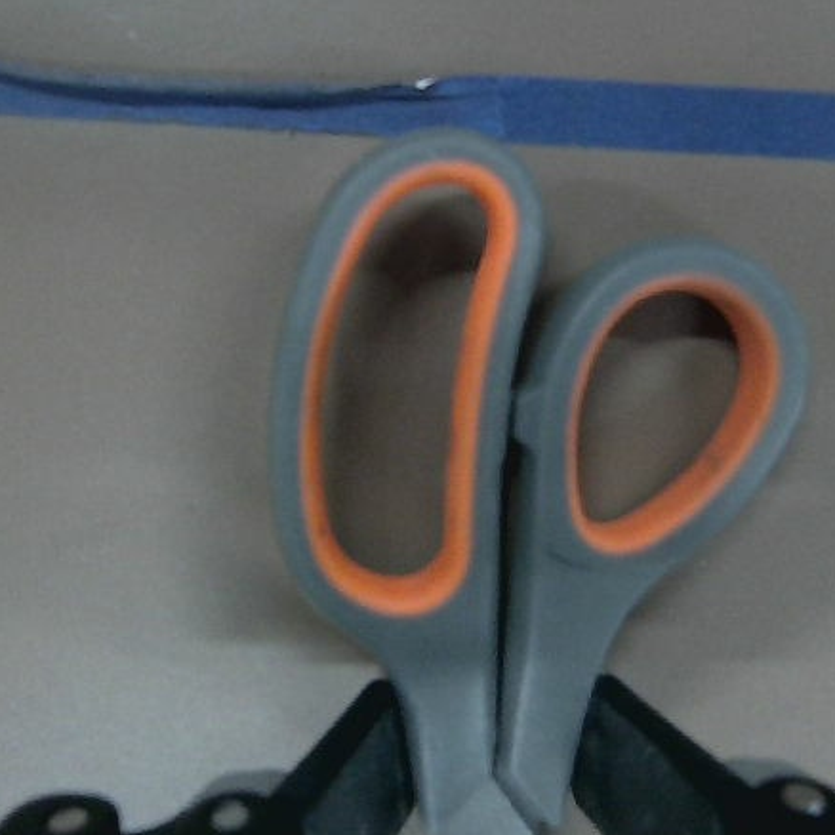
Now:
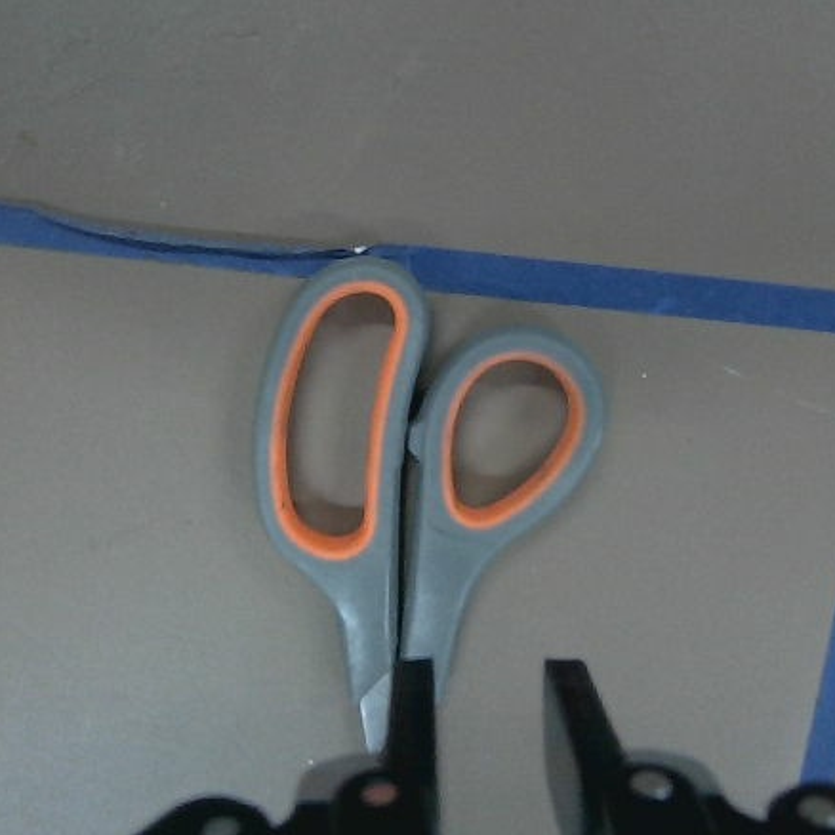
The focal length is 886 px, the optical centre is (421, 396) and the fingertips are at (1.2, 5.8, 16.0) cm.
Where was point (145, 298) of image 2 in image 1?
[113, 180]
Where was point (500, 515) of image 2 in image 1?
[654, 529]
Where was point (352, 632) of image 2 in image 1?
[428, 725]
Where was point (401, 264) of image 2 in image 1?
[490, 111]
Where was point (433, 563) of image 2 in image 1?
[552, 610]
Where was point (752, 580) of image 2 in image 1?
out of view
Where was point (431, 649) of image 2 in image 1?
[549, 746]
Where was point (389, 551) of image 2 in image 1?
[485, 597]
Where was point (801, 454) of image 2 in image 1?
out of view
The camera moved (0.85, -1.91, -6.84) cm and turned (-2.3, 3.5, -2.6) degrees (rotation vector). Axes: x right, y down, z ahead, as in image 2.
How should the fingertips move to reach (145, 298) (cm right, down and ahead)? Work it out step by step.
Same point in image 1: (113, 180)
Lens distortion: small
Corrected for the turn = (113, 180) rotated by (2.3, -3.5, 2.6) degrees = (59, 121)
Shift in y = 121 - 298 = -177 px
Pixels from centre = 121 - 396 = -275 px
Depth = (focal length * move down - pixels from centre * move ahead) / shift = (886 * (-1.91) - (-275) * (-6.84)) / (-177) = (-1692.26 - 1881) / (-177) = -3573.26 / (-177) = 20.2 cm
Right of the camera = (x - centre x) * depth / focal length = (145 - 421) * 20.2 / 886 = -6.3 cm
Down from the camera = (y - centre y) * depth / focal length = (298 - 396) * 20.2 / 886 = -2.2 cm
From the fingertips = (right, down, depth) - fingertips = (-6.3, -2.2, 20.2) - (1.2, 5.8, 16.0) = (-7.5, -8.0, 4.2) cm
If I closed now, would that point be between the fingertips? no
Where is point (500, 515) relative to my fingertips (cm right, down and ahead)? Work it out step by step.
Same point in image 1: (654, 529)
Lens distortion: small
Corrected for the turn = (654, 529) rotated by (2.3, -3.5, 2.6) degrees = (591, 500)
Shift in x = 591 - 500 = 91 px
Pixels from centre = 591 - 421 = 170 px
Depth = (focal length * move right - pixels from centre * move ahead) / shift = (886 * 0.85 - 170 * (-6.84)) / 91 = (753.1 - (-1162.8)) / 91 = 1915.9 / 91 = 21.1 cm
Right of the camera = (x - centre x) * depth / focal length = (500 - 421) * 21.1 / 886 = 1.9 cm
Down from the camera = (y - centre y) * depth / focal length = (515 - 396) * 21.1 / 886 = 2.8 cm
From the fingertips = (right, down, depth) - fingertips = (1.9, 2.8, 21.1) - (1.2, 5.8, 16.0) = (0.7, -3.0, 5.1) cm
If I closed now, would that point be between the fingertips? no
